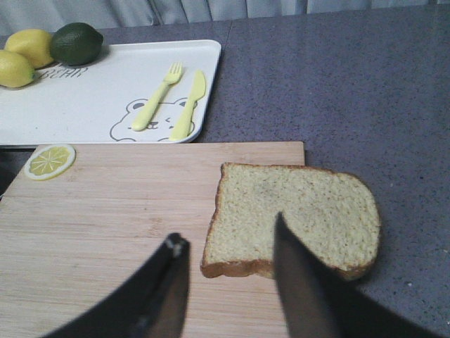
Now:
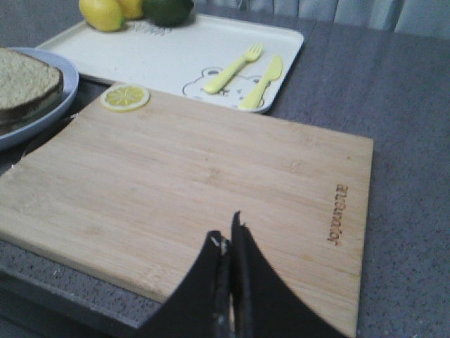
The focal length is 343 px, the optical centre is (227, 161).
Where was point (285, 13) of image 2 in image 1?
[199, 19]
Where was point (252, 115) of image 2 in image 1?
[184, 146]
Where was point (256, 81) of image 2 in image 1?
[183, 104]
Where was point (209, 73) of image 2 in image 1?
[134, 107]
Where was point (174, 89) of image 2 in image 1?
[101, 135]
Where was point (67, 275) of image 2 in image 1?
out of view
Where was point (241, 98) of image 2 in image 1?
[171, 127]
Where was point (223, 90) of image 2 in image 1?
[151, 123]
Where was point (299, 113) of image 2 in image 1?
[230, 127]
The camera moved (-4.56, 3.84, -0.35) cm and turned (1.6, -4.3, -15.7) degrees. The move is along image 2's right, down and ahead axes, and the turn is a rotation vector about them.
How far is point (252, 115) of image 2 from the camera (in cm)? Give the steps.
Match in image 1: (184, 146)
Lens distortion: small
Corrected for the turn = (184, 146) rotated by (-1.6, 4.3, 15.7) degrees = (214, 148)
Disparity in x = 214 − 252 = -38 px
Pixels from centre = 214 − 227 = -13 px
Depth = (focal length × move right − pixels from centre × move ahead) ÷ disparity = (343 × (-4.56) − (-13) × (-0.35)) ÷ (-38) = (-1564.08 − 4.55) ÷ (-38) = -1568.63 ÷ (-38) = 41.3 cm
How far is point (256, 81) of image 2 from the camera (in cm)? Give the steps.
Match in image 1: (183, 104)
Lens distortion: small
Corrected for the turn = (183, 104) rotated by (-1.6, 4.3, 15.7) degrees = (224, 108)
Disparity in x = 224 − 256 = -32 px
Pixels from centre = 224 − 227 = -3 px
Depth = (focal length × move right − pixels from centre × move ahead) ÷ disparity = (343 × (-4.56) − (-3) × (-0.35)) ÷ (-32) = (-1564.08 − 1.05) ÷ (-32) = -1565.13 ÷ (-32) = 48.9 cm
